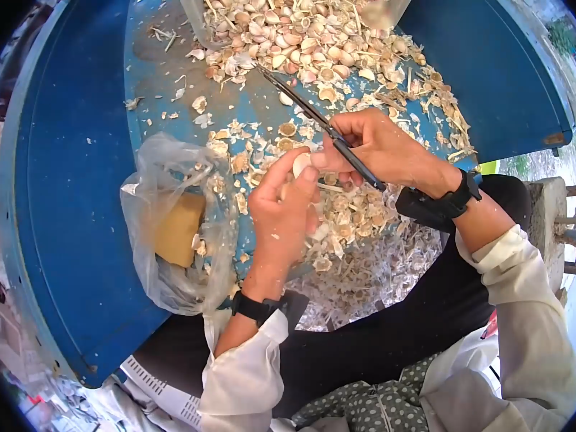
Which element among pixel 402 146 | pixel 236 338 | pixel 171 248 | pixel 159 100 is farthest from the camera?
pixel 159 100

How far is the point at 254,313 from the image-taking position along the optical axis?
0.225 metres

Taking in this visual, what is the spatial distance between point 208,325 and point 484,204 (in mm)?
351

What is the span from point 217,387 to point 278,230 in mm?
199

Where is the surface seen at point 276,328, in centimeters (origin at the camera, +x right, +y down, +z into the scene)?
(-1.4, 12.6, 22.6)

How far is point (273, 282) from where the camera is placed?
0.771ft

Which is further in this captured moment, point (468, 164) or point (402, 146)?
point (468, 164)

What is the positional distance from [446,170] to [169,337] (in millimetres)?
392

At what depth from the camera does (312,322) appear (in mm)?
597

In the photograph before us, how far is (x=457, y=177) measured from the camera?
169mm

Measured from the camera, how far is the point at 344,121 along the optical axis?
20.5cm

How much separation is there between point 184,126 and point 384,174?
0.310 m

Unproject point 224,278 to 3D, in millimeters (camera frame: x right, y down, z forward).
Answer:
(-84, 82, 276)

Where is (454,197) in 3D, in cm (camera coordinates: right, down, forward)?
(17.0, -1.9, 17.9)

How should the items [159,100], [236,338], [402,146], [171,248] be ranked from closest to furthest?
[402,146] < [236,338] < [171,248] < [159,100]

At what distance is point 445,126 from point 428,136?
5.5 centimetres

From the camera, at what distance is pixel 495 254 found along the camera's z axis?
16.0cm

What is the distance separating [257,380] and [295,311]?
4.25 inches

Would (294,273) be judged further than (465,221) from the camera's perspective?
Yes

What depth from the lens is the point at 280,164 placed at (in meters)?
0.231

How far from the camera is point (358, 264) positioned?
1.692 feet

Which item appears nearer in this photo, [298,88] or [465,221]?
[465,221]

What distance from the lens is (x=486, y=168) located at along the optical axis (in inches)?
21.83
